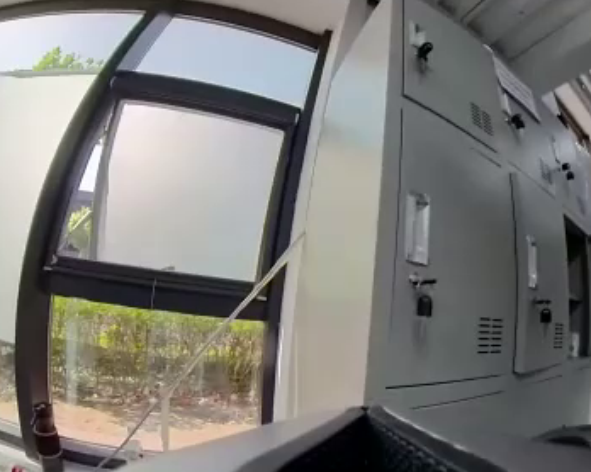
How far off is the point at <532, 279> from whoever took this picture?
35.1 cm
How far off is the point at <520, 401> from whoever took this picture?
28.9 cm
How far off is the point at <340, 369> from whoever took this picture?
32.3 cm
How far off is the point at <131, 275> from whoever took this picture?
87.7 cm
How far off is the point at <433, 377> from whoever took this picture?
27.0 cm
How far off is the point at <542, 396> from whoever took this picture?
30.5 cm
